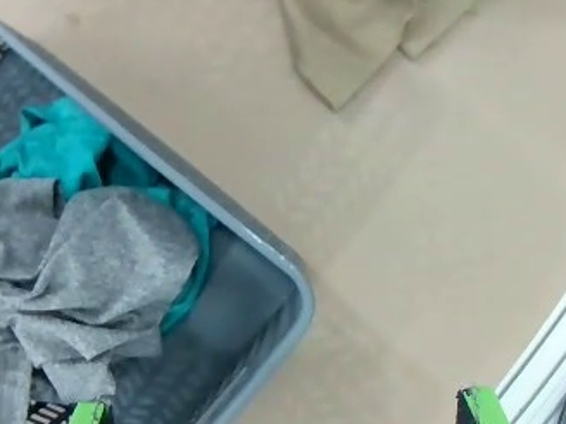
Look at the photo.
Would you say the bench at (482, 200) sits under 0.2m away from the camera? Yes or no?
no
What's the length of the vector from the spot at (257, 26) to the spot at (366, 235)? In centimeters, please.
16.3cm
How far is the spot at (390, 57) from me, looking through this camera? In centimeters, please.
41.6cm
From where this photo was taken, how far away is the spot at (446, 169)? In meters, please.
0.416m
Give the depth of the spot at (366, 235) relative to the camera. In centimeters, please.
42.4cm
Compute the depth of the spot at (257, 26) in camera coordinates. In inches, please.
16.7in
